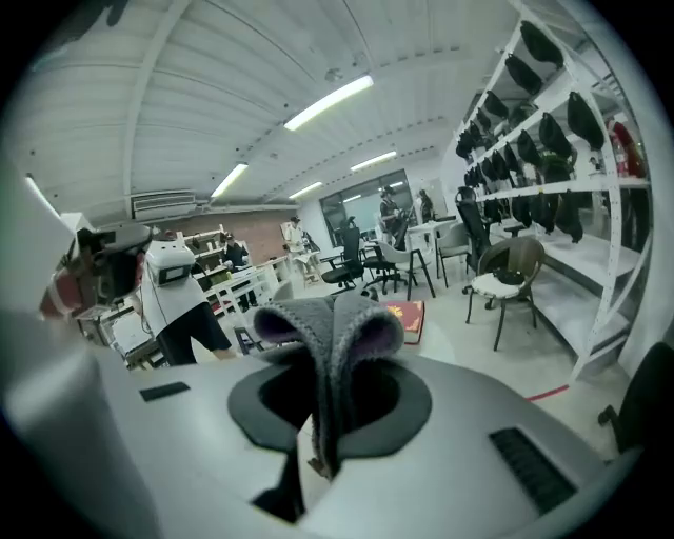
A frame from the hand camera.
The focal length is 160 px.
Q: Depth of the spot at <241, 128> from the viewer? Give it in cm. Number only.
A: 168.9
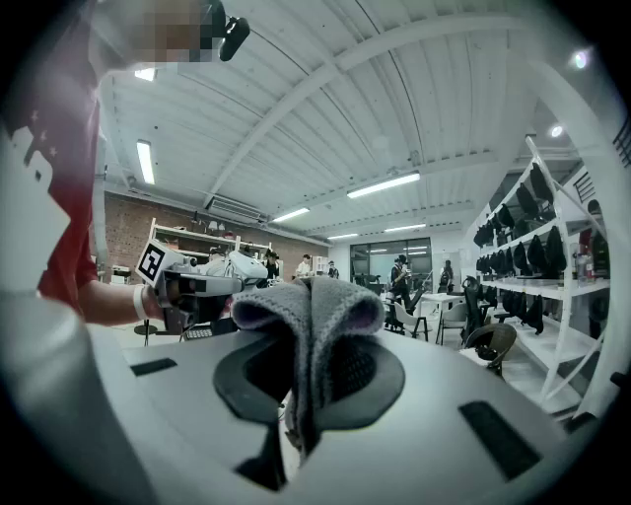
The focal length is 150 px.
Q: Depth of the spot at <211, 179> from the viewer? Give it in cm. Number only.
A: 246.7
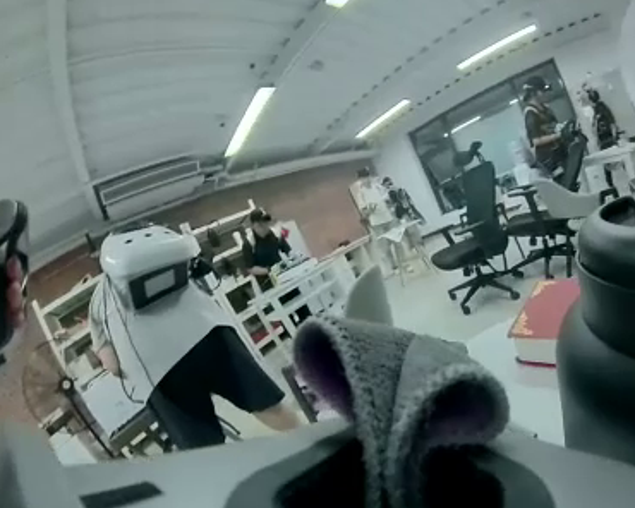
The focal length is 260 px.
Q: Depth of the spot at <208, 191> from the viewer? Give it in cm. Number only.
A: 417.4
